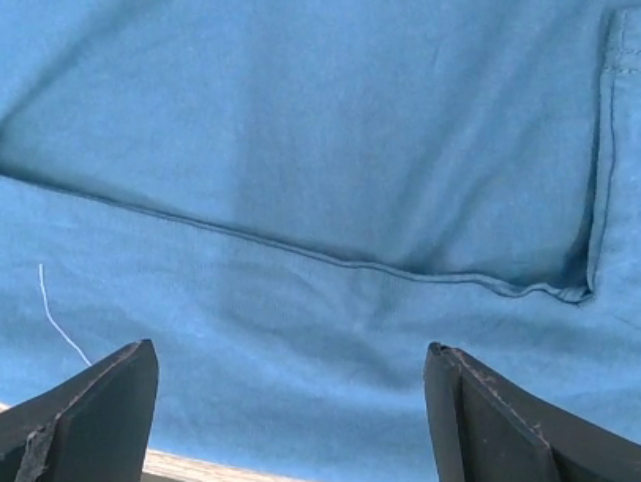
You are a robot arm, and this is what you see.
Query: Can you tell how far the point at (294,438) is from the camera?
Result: The estimated depth of the point at (294,438) from the camera is 24.4 cm.
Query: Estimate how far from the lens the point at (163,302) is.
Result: In camera coordinates, the point at (163,302) has a depth of 24.6 cm.
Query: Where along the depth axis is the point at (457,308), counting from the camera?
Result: The distance from the camera to the point at (457,308) comes out to 22.8 cm.
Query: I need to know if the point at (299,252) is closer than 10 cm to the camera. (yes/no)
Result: no
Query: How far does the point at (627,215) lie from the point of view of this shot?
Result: The range from the camera to the point at (627,215) is 21.1 cm.
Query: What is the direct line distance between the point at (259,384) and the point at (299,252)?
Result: The actual distance between the point at (259,384) and the point at (299,252) is close to 5.7 cm.
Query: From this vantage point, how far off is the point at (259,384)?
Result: From where the picture was taken, the point at (259,384) is about 24.3 cm away.
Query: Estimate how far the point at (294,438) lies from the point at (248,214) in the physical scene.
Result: The point at (248,214) and the point at (294,438) are 9.1 cm apart.
